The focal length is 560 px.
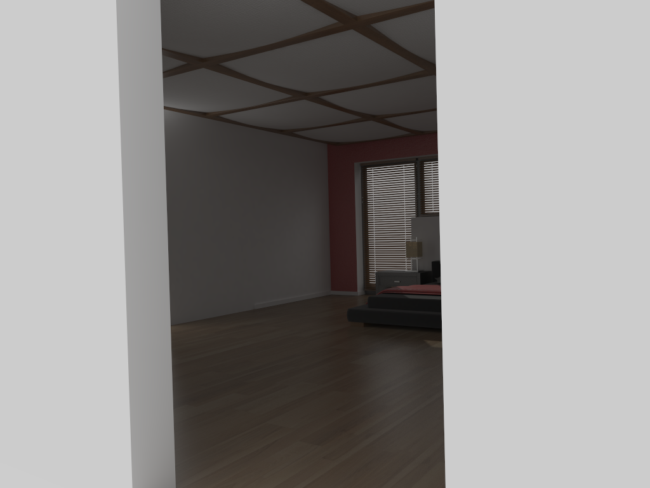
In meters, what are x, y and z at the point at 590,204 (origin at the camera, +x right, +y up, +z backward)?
(0.55, 0.08, -1.17)

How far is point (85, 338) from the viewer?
217 cm

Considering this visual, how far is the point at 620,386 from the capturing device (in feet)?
3.78

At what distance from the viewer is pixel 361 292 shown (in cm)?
899

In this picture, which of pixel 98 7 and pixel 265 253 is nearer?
pixel 98 7

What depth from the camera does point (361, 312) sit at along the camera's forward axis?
19.5 feet

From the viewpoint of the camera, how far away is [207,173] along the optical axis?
6.92 metres

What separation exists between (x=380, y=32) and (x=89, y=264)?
266 centimetres

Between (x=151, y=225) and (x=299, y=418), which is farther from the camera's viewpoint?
(x=299, y=418)

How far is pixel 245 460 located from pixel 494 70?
197 cm

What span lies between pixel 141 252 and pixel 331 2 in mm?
2065

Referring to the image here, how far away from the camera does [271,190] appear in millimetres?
7953

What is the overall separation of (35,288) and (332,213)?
694 cm

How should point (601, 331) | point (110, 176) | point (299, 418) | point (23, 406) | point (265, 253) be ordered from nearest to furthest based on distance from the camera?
point (601, 331)
point (110, 176)
point (23, 406)
point (299, 418)
point (265, 253)

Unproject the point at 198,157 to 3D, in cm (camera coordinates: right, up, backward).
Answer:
(-152, 104, -680)

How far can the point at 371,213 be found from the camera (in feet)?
29.3

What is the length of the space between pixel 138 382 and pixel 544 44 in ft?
5.64

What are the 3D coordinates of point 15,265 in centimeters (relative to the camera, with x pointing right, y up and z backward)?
(-134, -9, -244)

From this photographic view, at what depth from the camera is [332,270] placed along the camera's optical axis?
9169mm

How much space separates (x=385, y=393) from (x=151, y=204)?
6.65ft

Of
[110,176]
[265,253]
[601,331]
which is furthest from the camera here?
[265,253]

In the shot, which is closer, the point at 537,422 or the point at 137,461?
the point at 537,422

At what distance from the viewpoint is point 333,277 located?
30.1 ft
